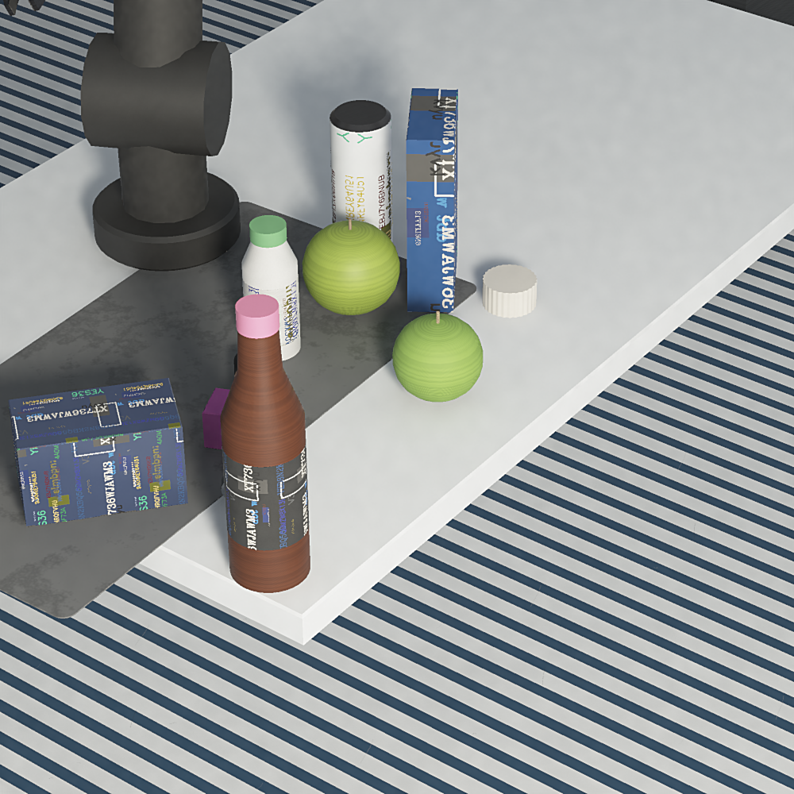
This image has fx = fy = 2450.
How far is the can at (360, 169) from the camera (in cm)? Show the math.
Actual size ≈ 10.5 cm
Edges: (360, 100), (361, 221)
Size in pixels = sqrt((361 - 360)^2 + (221 - 100)^2) = 121 px
Depth = focal length * actual size / size in pixels = 2450 * 10.5 / 121 = 212.6 cm
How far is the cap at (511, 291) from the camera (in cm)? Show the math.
Actual size ≈ 4.5 cm
Edges: (483, 291), (536, 291)
Size in pixels = 536 - 483 = 53 px
Depth = focal length * actual size / size in pixels = 2450 * 4.5 / 53 = 208.0 cm
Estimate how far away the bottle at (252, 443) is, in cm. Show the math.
Actual size ≈ 5.9 cm
Edges: (221, 445), (305, 441)
Size in pixels = sqrt((305 - 221)^2 + (445 - 441)^2) = 84 px
Depth = focal length * actual size / size in pixels = 2450 * 5.9 / 84 = 172.1 cm
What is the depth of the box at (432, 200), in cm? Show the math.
Actual size ≈ 4.1 cm
Edges: (406, 200), (456, 200)
Size in pixels = 456 - 406 = 50 px
Depth = focal length * actual size / size in pixels = 2450 * 4.1 / 50 = 200.9 cm
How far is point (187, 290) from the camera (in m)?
2.13
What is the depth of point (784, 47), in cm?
249.4
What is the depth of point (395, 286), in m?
2.08
